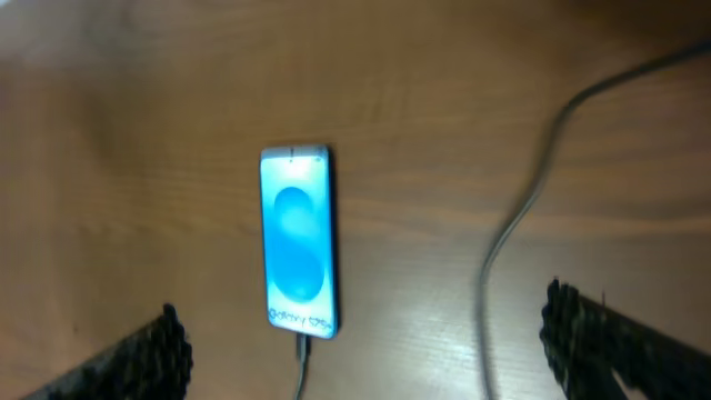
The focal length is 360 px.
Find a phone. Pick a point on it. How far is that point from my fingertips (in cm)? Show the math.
Where the fingertips would meet: at (351, 330), depth ≈ 9.5 cm
Phone: at (294, 167), depth ≈ 30.6 cm
Ahead = object depth - fingertip depth = 30.6 - 9.5 = 21.1 cm
Right of the fingertips ≈ -4.8 cm
Down from the fingertips ≈ -6.1 cm
Total distance = √(ahead² + right² + down²) = √(21.1² + (-4.8)² + (-6.1)²) = 22.5 cm
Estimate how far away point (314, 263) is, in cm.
30.5
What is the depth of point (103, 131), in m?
0.451
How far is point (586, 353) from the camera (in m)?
0.076
